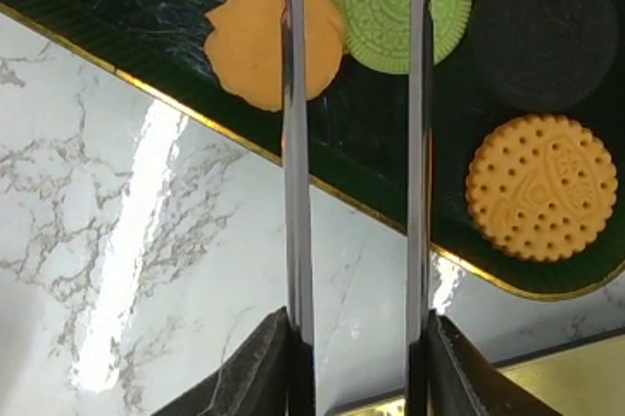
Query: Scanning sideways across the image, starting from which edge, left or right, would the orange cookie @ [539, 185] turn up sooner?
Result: right
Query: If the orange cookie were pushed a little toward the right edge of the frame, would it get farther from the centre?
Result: yes
